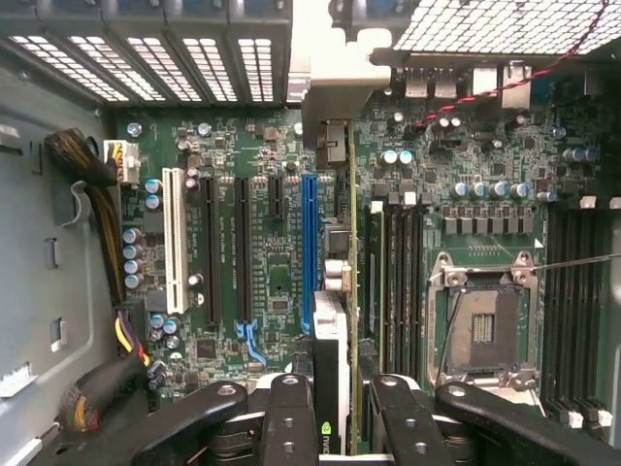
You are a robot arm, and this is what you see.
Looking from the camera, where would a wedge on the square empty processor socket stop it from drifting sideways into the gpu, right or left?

Left

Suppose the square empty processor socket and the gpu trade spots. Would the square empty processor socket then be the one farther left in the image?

Yes

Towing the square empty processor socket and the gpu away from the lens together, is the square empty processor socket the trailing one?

No

